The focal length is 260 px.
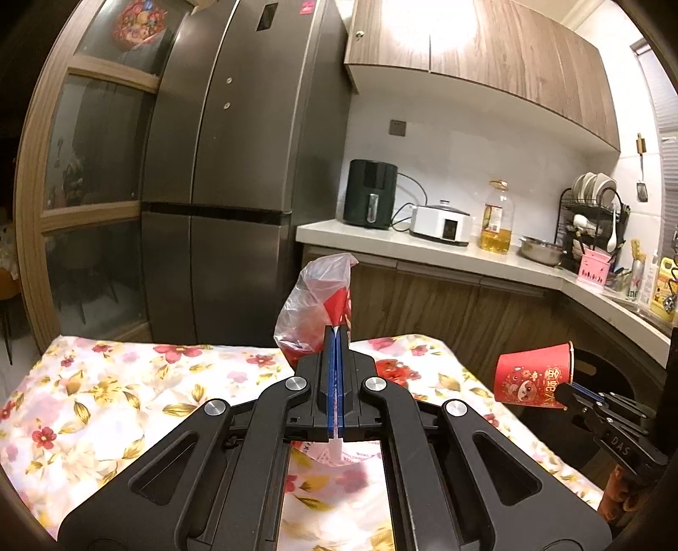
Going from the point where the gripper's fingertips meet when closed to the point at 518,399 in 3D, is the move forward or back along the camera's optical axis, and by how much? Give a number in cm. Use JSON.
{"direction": "forward", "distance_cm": 4.5}

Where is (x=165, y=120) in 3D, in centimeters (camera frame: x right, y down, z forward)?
(-67.1, -58.9, 72.6)

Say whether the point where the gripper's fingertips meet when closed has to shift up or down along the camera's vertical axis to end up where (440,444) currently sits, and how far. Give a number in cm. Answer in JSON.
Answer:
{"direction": "down", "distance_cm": 2.2}

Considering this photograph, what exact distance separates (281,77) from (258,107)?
0.386ft

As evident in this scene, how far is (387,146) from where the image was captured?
1.23 m

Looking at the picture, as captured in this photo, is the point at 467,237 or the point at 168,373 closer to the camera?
the point at 168,373

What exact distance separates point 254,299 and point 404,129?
43.63 inches

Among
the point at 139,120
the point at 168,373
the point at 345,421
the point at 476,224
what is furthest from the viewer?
the point at 476,224

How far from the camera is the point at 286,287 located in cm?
83.8

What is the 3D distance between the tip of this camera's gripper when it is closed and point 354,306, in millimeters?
746

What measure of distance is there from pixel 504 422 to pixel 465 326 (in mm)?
561

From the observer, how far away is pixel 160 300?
2.992 ft

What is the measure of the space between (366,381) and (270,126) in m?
0.76

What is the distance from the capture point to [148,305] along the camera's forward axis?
949mm

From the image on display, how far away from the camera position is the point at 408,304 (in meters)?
0.83

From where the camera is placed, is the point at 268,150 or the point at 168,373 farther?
the point at 268,150

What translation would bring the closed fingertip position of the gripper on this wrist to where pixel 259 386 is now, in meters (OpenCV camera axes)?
(-0.102, 0.120, 0.176)

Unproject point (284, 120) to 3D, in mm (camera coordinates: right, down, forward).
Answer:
(-146, -427, 641)

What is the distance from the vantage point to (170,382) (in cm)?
27.0

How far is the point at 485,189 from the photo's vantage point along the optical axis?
115.8 centimetres

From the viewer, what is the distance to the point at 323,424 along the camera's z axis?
0.07 metres

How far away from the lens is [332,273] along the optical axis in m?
0.13

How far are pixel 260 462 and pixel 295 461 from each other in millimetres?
214

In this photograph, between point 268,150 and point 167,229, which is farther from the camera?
point 167,229

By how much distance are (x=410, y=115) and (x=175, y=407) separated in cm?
147.3

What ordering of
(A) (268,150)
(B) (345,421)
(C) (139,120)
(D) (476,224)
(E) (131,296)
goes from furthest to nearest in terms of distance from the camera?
(D) (476,224) → (E) (131,296) → (C) (139,120) → (A) (268,150) → (B) (345,421)

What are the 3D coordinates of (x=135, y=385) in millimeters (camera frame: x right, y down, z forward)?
(-264, 153, 237)
